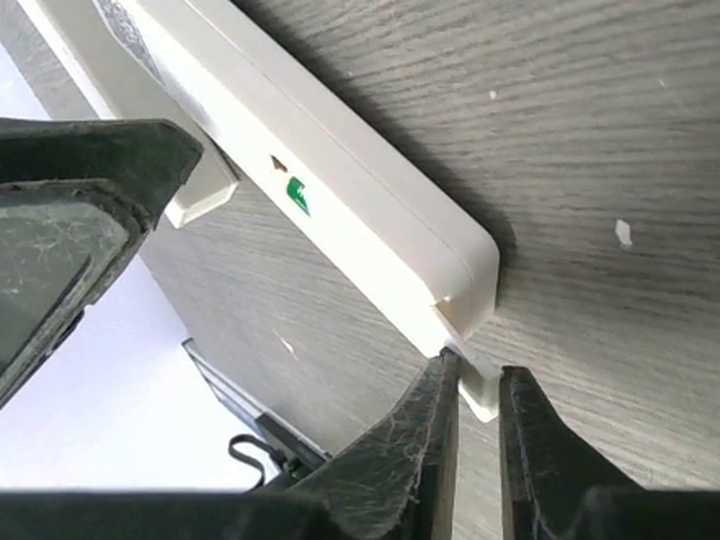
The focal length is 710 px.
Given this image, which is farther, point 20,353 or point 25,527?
point 20,353

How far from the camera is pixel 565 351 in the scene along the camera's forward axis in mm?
152

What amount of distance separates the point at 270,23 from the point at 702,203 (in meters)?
0.125

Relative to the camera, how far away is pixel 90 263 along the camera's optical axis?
0.594ft

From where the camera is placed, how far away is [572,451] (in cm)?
8.9

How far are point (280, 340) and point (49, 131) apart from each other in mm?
199

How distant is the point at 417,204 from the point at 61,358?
0.644m

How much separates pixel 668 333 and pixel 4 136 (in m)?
0.179

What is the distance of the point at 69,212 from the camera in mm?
174

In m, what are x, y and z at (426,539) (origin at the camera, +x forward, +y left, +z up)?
(0.070, -0.007, -0.027)

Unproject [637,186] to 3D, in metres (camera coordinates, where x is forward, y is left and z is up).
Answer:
(0.107, -0.044, 0.013)

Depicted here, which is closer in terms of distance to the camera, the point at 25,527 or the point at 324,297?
the point at 25,527

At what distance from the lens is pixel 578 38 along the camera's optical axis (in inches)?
3.99

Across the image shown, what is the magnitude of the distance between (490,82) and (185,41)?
8.5 cm

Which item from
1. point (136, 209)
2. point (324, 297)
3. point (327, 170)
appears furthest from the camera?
point (324, 297)

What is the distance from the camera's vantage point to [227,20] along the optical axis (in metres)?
0.181

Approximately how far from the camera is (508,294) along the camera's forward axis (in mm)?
159

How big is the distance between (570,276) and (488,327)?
4.3 centimetres

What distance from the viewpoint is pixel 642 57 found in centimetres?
9.3

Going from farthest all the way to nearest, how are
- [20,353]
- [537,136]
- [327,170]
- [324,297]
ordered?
[324,297] → [20,353] → [327,170] → [537,136]

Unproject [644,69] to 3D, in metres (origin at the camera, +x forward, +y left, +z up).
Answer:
(0.094, -0.040, 0.028)

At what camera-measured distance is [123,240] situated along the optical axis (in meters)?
0.177

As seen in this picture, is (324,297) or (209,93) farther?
(324,297)
